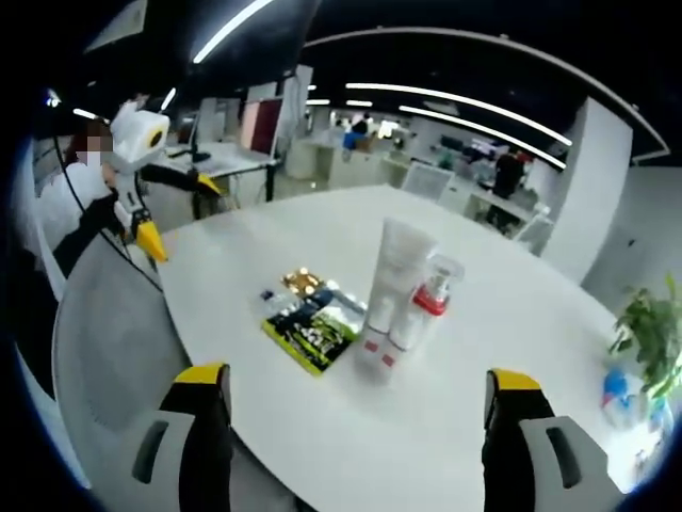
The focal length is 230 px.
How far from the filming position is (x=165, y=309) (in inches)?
11.27

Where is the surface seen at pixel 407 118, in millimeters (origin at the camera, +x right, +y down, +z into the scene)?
(1056, -2916, 3730)

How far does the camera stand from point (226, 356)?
0.252 metres

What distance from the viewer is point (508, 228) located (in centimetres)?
280.6

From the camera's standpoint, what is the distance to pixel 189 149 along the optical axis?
984 millimetres

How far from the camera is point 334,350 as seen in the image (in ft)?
0.979

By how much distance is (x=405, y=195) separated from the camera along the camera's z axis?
1117 millimetres

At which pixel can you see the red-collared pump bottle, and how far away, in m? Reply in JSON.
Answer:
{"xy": [427, 296], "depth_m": 0.228}

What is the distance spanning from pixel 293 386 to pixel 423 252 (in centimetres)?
22.1

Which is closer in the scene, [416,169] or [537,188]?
[416,169]

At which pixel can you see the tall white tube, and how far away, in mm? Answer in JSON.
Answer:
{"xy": [392, 280], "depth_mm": 243}

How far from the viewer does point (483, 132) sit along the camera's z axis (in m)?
3.291

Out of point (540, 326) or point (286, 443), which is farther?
point (540, 326)

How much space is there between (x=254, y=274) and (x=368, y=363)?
27.4 centimetres

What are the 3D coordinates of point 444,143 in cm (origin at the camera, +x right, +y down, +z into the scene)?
(175.8, -236.3, 367.7)

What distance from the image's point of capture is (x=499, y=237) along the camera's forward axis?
909mm

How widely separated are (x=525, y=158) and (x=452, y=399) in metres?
5.137

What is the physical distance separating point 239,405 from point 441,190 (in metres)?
2.147

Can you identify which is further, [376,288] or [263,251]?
[263,251]

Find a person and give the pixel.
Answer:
(75, 197)
